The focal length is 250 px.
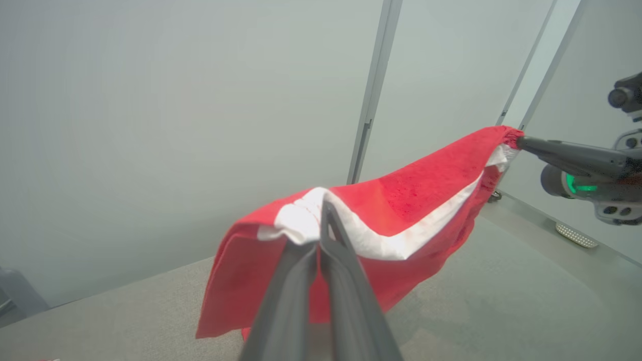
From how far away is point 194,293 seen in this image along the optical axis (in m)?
0.382

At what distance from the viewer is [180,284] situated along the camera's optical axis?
39.2 centimetres

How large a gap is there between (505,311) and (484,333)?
0.082 m

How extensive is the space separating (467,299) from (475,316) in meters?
0.034

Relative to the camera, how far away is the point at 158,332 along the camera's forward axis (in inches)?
12.69

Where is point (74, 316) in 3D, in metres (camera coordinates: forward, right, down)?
(0.324, -0.347, 0.191)

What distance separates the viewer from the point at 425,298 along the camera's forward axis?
16.73 inches

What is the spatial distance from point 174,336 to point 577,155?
47.5 cm

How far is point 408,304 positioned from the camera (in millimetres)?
409

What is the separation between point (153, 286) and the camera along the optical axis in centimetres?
38.4

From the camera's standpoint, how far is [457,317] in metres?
0.404

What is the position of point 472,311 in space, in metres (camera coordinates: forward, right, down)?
(0.419, 0.266, 0.230)

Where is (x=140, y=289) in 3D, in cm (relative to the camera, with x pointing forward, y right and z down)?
(37.7, -28.3, 17.0)

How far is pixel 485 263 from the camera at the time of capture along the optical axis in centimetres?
53.2

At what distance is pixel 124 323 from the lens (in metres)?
0.326

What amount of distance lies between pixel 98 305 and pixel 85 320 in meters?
0.025
